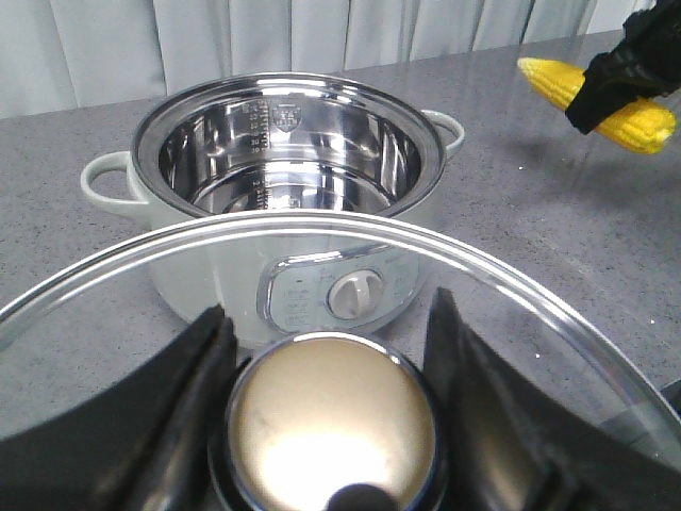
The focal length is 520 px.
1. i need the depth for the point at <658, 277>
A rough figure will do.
Roughly 502 mm from the viewpoint.
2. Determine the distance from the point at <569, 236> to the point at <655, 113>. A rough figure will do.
Roughly 140 mm in a straight line.
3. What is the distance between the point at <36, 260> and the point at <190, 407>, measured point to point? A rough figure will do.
About 457 mm.
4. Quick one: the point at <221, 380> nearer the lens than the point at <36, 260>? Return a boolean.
true
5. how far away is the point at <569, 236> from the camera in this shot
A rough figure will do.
Close to 542 mm.
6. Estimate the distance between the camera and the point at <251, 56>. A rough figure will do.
About 768 mm.
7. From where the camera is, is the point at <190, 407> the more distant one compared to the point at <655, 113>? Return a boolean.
false
